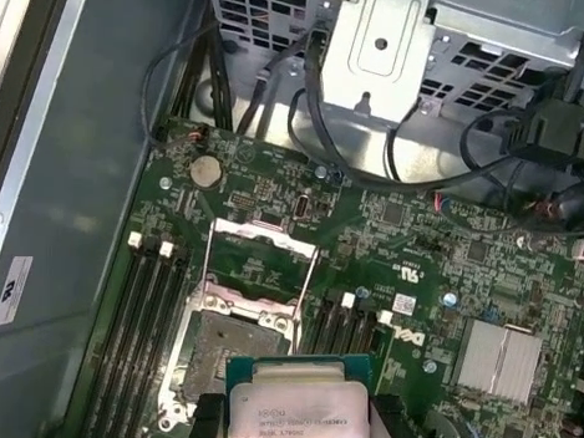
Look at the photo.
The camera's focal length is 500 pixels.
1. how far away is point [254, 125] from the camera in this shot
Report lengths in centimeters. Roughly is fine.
34
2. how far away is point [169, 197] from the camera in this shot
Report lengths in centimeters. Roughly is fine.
32
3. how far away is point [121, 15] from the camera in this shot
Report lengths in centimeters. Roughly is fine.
22
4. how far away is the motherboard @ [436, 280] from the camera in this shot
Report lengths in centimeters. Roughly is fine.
32
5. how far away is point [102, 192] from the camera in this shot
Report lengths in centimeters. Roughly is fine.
27
